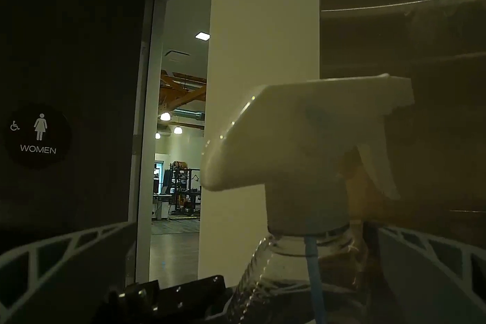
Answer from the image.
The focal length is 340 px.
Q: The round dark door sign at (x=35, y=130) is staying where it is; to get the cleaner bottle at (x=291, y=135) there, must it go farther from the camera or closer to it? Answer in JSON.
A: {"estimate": "farther"}
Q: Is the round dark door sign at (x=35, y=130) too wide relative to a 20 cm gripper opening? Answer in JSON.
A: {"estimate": true}
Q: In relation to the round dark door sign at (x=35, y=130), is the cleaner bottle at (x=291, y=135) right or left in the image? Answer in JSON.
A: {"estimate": "right"}
